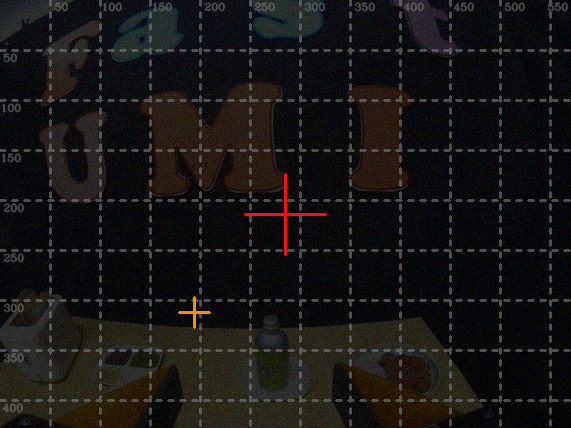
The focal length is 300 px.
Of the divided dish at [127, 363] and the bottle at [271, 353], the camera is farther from the divided dish.
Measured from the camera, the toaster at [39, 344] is 389 millimeters away.
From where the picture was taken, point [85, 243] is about 759 millimeters away.
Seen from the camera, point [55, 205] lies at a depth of 726 millimeters.
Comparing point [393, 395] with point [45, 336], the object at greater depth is point [45, 336].
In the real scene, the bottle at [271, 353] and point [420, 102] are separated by 693 millimeters, point to point.
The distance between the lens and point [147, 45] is 592 millimeters.
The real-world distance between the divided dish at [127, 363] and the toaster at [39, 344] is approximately 210 millimeters.
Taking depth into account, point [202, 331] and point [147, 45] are 870 millimeters apart.
